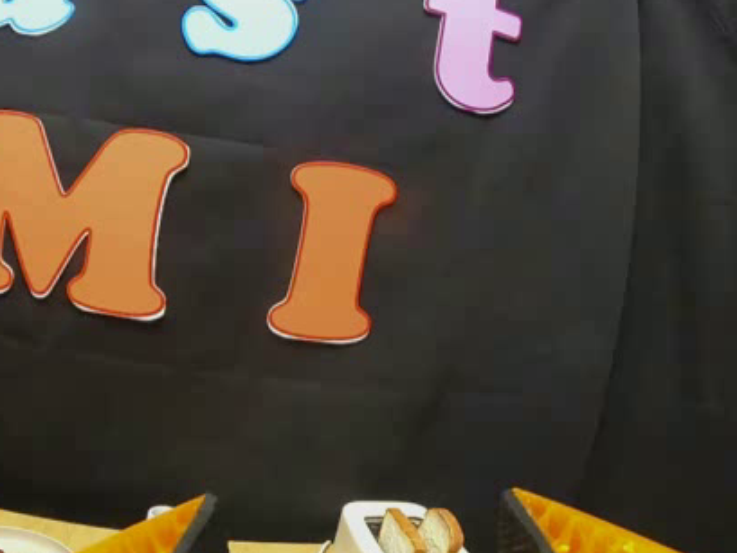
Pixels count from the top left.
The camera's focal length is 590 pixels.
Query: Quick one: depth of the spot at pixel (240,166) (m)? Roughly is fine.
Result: Somewhere near 0.85 m.
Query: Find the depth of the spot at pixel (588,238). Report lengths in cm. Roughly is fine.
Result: 101 cm from the camera.
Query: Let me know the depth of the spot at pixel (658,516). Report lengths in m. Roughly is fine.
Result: 0.82 m from the camera.
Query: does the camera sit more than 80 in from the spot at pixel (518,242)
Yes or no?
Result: no
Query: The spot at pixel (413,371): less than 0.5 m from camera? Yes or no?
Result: no
